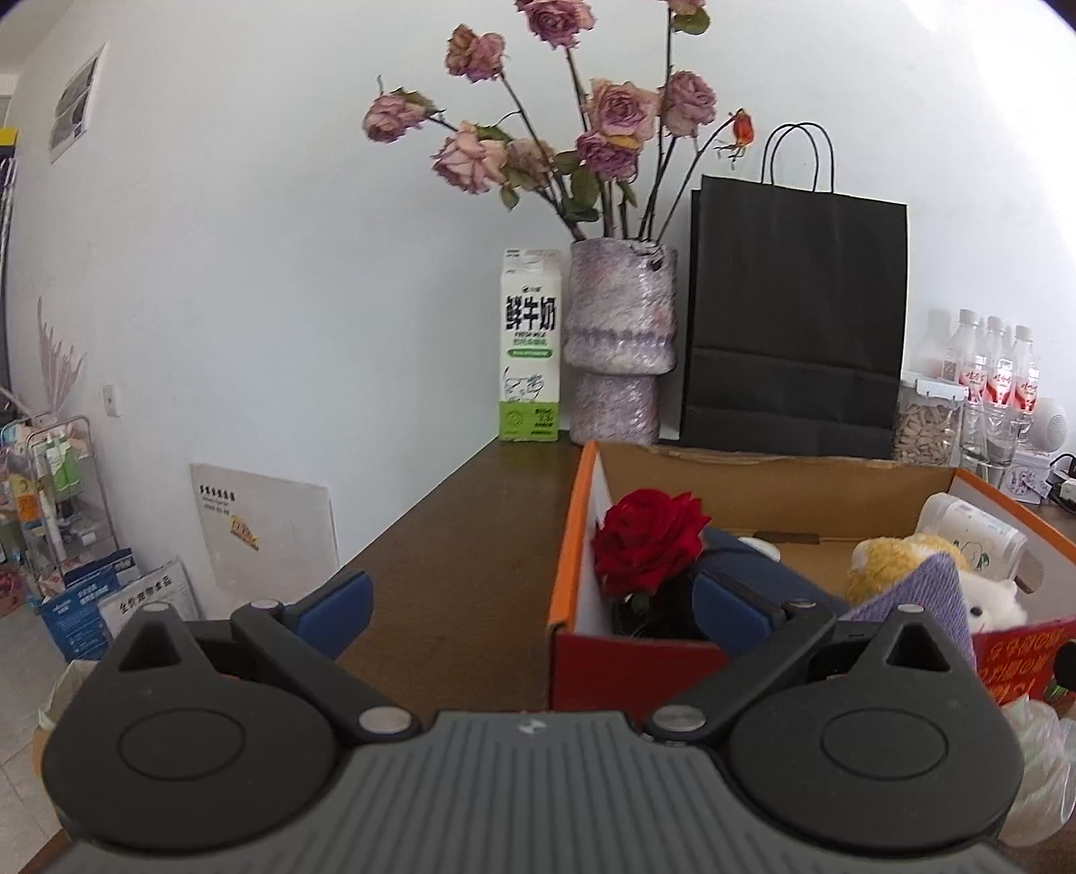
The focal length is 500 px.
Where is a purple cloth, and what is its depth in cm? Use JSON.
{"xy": [932, 587], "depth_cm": 11.3}
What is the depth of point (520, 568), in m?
0.331
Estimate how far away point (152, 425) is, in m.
0.965
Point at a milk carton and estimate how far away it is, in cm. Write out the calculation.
Pixel: (532, 310)
Edges: (528, 440), (532, 250)
Span in pixels = sqrt((532 - 528)^2 + (440 - 250)^2) = 190 px
Physical span: about 23.2 cm
Depth = focal length * physical span / span in pixels = 500 * 23.2 / 190 = 61.1 cm
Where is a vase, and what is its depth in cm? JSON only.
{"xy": [622, 284], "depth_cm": 51.3}
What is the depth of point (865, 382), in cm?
47.5
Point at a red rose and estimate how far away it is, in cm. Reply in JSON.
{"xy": [647, 538], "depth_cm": 22.1}
